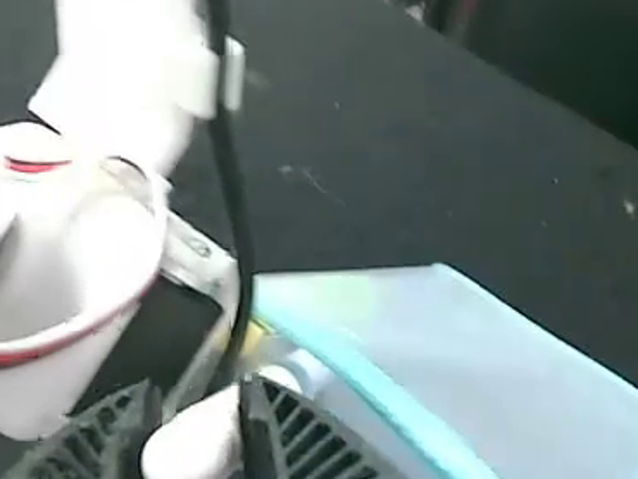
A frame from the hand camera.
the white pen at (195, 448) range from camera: 12 cm
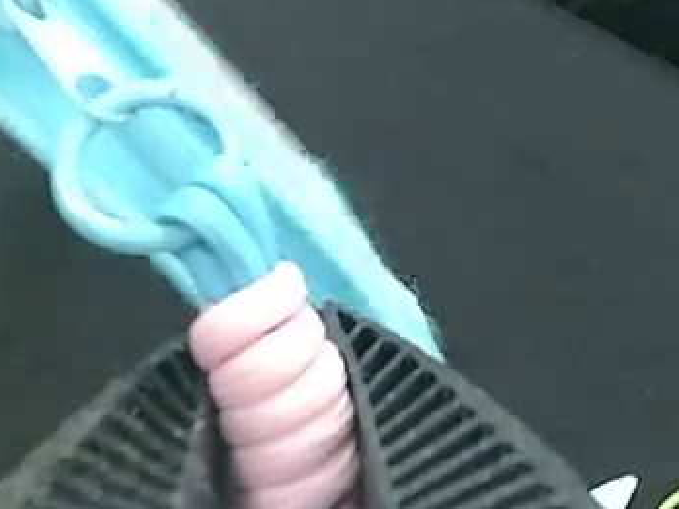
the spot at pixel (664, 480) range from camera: 29 cm
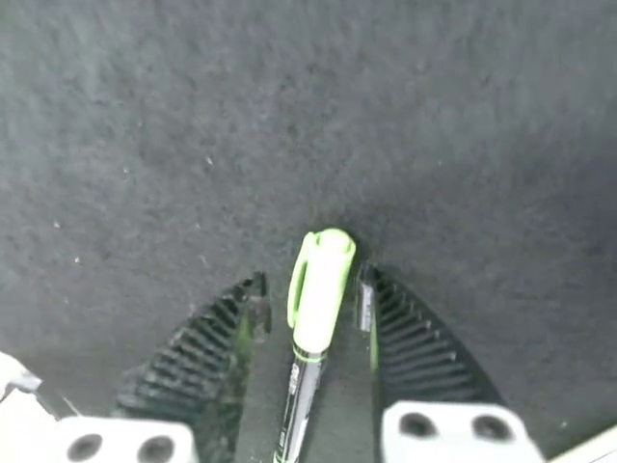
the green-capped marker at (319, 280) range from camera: 12 cm
